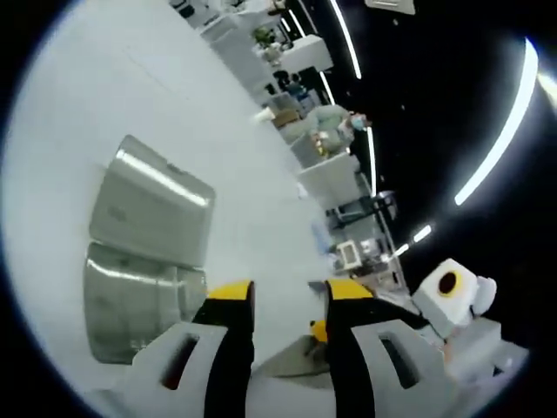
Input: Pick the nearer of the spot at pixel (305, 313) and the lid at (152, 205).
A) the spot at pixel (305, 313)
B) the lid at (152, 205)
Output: B
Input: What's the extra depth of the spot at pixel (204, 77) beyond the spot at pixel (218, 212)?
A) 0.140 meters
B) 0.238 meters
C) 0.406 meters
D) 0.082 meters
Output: A
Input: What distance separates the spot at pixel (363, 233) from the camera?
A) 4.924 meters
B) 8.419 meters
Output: A
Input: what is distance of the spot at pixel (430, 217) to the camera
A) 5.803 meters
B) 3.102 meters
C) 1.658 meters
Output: B
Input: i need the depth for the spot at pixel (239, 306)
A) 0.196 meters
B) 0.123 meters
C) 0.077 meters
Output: C
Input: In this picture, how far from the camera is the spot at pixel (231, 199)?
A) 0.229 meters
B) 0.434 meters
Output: B
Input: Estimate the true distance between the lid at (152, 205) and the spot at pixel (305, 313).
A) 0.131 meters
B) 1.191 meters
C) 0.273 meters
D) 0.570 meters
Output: D
